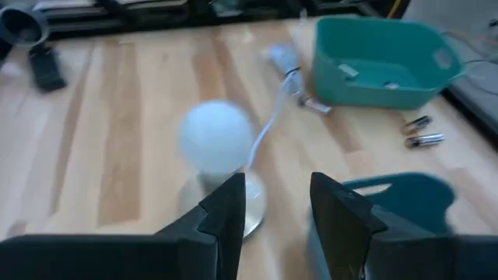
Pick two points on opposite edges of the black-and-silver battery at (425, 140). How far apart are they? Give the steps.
Physical span ≈ 5.7 cm
Endpoints: (405, 144), (444, 137)
Apparent span = √((444 - 405)² + (144 - 137)²) = 40 px
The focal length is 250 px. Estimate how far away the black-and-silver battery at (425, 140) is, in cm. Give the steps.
Distance = focal length · physical span / apparent span = 250 · 5.7 / 40 = 35.6 cm
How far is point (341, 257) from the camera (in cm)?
7.5
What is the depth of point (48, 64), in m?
0.41
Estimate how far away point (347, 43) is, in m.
0.45
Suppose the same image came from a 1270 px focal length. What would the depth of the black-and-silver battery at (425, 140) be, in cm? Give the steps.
Distance = focal length · physical span / apparent span = 1270 · 5.7 / 40 = 181.0 cm
